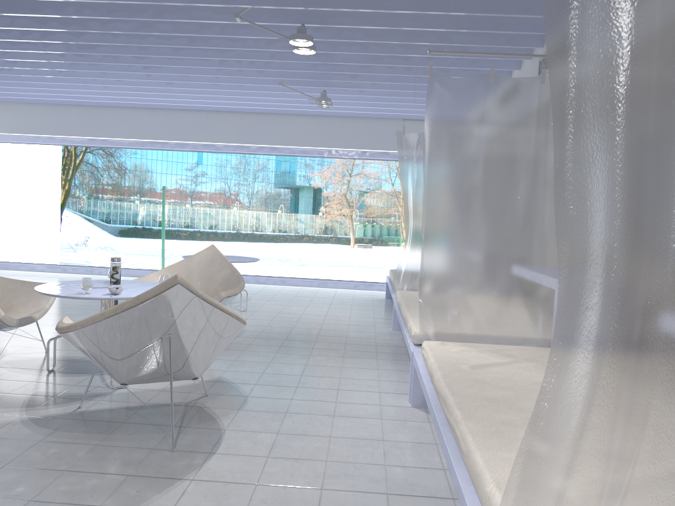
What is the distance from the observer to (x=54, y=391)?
3.22 metres

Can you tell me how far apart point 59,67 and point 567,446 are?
6580 mm

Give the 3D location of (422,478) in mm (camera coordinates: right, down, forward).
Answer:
(346, 914, 2367)

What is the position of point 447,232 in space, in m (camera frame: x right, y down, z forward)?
(0.61, -0.12, 3.27)

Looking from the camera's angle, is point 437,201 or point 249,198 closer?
point 437,201

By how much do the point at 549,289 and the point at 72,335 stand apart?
2462 mm

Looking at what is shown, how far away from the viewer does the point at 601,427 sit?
1.04 m

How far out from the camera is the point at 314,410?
3124 mm

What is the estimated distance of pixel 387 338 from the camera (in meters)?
5.10

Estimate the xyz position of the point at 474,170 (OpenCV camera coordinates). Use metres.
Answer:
(0.76, -0.46, 3.25)

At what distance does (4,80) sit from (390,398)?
628 cm

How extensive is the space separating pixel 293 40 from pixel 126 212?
23.2 ft

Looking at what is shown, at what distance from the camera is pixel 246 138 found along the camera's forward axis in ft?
27.2

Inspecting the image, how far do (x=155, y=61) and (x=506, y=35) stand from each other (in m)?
3.37

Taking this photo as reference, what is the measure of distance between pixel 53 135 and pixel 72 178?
76.8 inches

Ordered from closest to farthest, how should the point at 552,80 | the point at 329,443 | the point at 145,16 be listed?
the point at 552,80 < the point at 329,443 < the point at 145,16

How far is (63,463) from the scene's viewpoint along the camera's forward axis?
234 cm

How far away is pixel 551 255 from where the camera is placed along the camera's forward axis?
3256 millimetres

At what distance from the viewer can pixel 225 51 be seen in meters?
5.43

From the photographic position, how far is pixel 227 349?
441 centimetres

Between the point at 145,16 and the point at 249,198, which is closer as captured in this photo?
the point at 145,16

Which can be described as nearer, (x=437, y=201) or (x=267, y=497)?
(x=267, y=497)

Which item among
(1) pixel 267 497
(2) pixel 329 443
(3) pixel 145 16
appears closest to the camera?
(1) pixel 267 497
